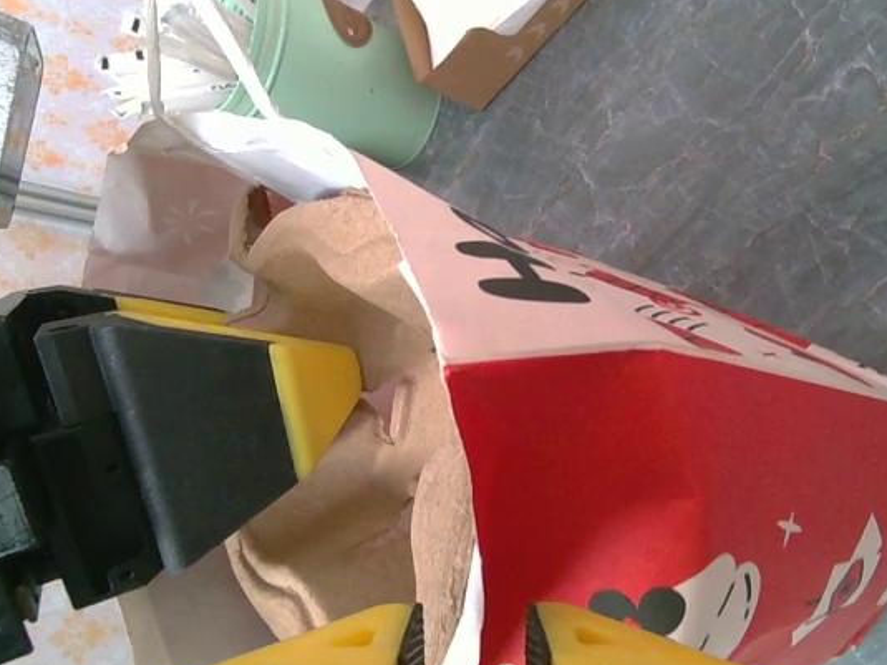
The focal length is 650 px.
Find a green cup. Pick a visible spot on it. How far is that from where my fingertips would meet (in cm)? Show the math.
Where the fingertips would meet: pixel (475, 631), depth ~ 9.3 cm
Green cup: pixel (335, 68), depth ~ 46.9 cm
Forward = object depth - fingertip depth = 46.9 - 9.3 = 37.6 cm
Right of the fingertips ~ -10.0 cm
Down from the fingertips ~ -26.7 cm
Distance = sqrt(forward**2 + right**2 + down**2) = sqrt(37.6**2 + (-10.0)**2 + (-26.7)**2) = 47.2 cm
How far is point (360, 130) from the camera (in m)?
0.510
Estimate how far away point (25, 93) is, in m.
0.133
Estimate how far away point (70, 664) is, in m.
0.711
